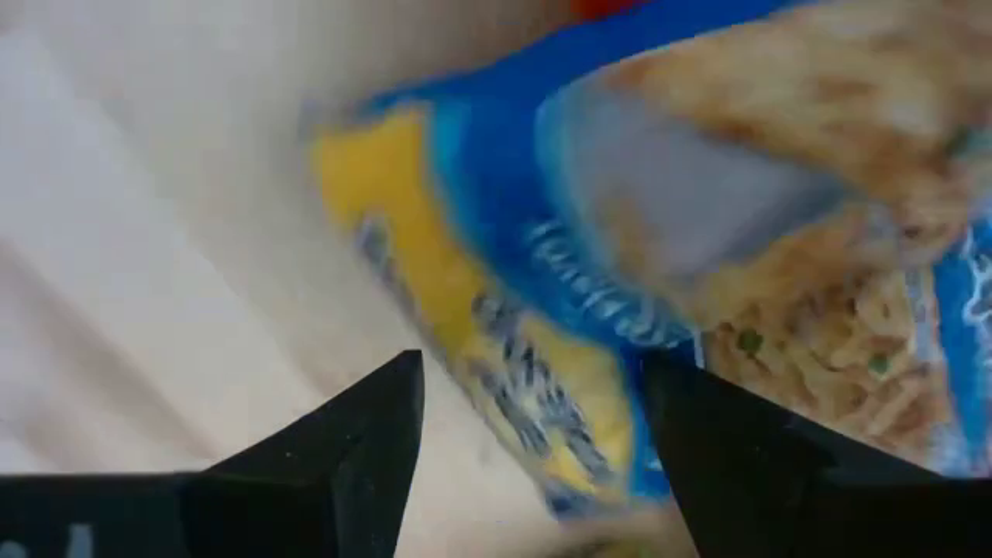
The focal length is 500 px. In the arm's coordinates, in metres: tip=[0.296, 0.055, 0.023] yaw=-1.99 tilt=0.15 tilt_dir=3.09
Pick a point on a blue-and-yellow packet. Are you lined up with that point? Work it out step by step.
Blue-and-yellow packet: pixel (620, 264)
Where the gripper would land: (541, 366)
Error right in the image ≈ 0.014 m
Error up in the image ≈ 0.024 m
Image right, in the arm's axes = (cos(yaw), sin(yaw)) = (cos(-1.99), sin(-1.99)) = (-0.407, -0.913)
Image up, in the arm's axes = (-sin(yaw), cos(yaw)) = (0.913, -0.407)
Move = error right × image right + error up × image up = 0.014 × (-0.407, -0.913) + 0.024 × (0.913, -0.407) = (0.016, -0.023) m
Target = tip + move = (0.296, 0.055) + (0.016, -0.023) = (0.312, 0.032) m
Distance to move = √(0.016² + (-0.023)²) = 0.028 m
Lined up (within 0.02 m)? 0.028 ≥ 0.02, so no
